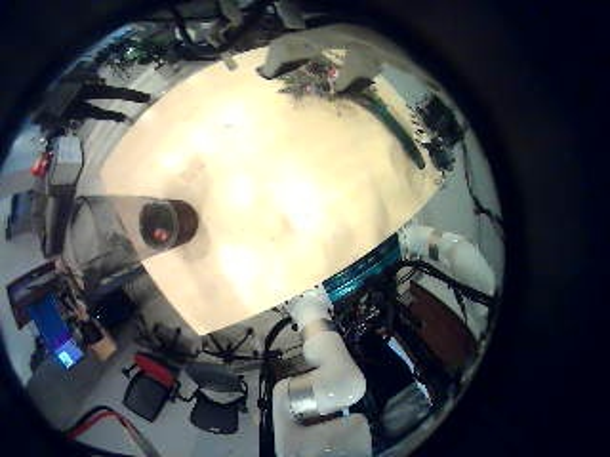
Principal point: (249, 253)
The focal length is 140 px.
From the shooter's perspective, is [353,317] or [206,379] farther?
[206,379]

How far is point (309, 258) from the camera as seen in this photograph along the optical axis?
0.346m

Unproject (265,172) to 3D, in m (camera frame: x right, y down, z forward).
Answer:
(0.040, -0.189, 0.303)

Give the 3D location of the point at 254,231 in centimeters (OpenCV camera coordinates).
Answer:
(1.4, -5.4, 34.4)

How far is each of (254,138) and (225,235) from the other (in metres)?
0.252

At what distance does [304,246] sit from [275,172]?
192 millimetres

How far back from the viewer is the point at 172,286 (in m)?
0.417

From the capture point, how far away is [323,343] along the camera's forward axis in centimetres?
24.6

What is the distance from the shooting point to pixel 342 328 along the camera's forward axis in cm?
49.8

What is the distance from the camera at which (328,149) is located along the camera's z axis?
26.8 centimetres

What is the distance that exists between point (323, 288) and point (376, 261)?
0.217m

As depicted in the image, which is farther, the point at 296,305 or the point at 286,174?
the point at 296,305

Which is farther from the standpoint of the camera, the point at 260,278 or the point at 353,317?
the point at 353,317

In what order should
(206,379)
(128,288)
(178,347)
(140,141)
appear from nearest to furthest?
(140,141), (206,379), (128,288), (178,347)

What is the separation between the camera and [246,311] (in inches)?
16.13

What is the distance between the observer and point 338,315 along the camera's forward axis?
47.7cm

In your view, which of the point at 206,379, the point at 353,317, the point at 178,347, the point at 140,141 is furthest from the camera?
the point at 178,347

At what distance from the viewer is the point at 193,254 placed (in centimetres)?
37.8

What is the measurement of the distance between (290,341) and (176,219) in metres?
1.698

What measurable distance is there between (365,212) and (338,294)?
0.912 feet

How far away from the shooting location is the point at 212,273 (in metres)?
0.387

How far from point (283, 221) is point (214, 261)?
0.674ft

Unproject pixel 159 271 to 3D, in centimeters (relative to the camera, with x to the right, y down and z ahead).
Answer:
(-28.5, 5.8, 40.8)
